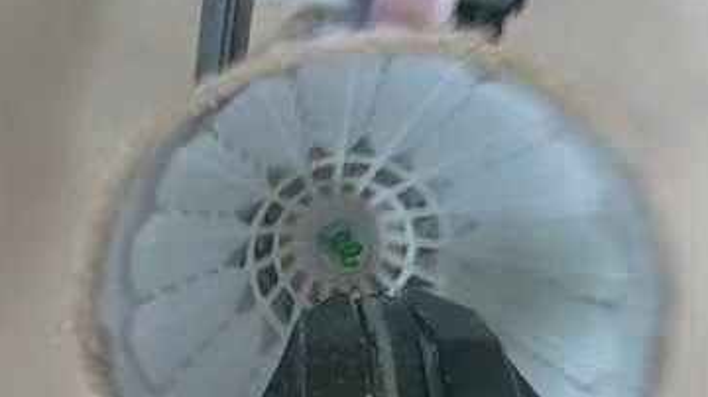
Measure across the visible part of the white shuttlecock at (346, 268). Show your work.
Actual span ≈ 7.8 cm
Endpoints: (87, 296), (652, 235)
Span in pixels = √((652 - 87)² + (296 - 235)²) = 568 px
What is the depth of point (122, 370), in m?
0.108
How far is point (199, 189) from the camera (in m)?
0.115
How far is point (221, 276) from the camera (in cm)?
12.4
